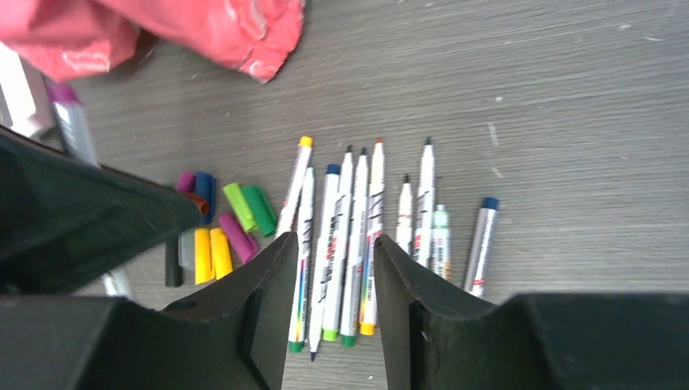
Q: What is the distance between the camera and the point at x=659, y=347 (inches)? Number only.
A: 1.2
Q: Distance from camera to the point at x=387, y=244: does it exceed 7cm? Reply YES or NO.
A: YES.
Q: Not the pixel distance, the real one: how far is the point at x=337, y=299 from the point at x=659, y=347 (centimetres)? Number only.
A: 21.0
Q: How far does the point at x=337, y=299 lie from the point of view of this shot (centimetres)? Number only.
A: 23.2
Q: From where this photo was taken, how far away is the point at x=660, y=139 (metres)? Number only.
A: 0.207
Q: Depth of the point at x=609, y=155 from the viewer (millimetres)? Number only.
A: 212
